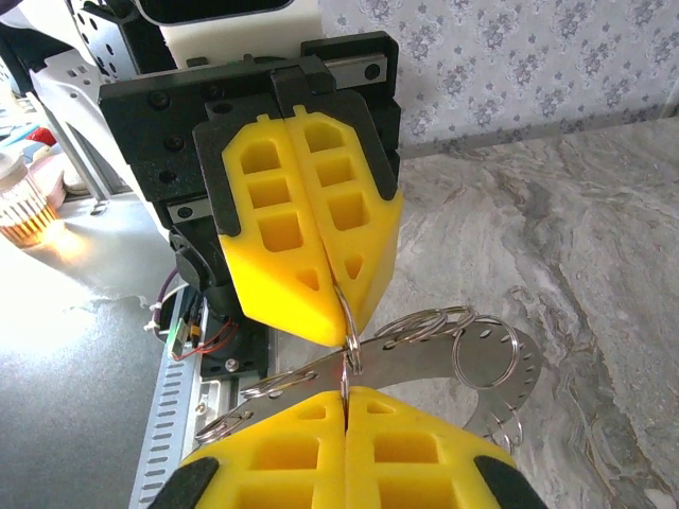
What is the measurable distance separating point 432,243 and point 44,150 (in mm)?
750

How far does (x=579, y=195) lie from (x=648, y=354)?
0.255m

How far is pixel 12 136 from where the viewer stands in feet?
2.766

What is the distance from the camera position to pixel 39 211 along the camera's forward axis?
611 millimetres

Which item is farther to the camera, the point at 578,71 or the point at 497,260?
the point at 578,71

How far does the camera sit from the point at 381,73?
0.508ft

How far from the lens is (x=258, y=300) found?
0.371ft

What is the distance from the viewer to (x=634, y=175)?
1.938 ft

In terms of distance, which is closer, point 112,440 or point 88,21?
point 88,21

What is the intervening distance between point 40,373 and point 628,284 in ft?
2.170

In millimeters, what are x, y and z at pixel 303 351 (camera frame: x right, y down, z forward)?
(-39, 103, 442)

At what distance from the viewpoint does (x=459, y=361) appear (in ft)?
0.444

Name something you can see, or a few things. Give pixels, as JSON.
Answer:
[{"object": "keyring", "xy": [455, 357]}]

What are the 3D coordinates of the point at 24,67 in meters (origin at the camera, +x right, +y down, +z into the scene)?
(-0.293, -0.174, 0.381)

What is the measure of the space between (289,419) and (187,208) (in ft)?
0.377

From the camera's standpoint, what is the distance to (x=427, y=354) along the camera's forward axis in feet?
0.433

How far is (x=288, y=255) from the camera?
4.19 inches

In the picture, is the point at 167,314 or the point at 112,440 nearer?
the point at 112,440
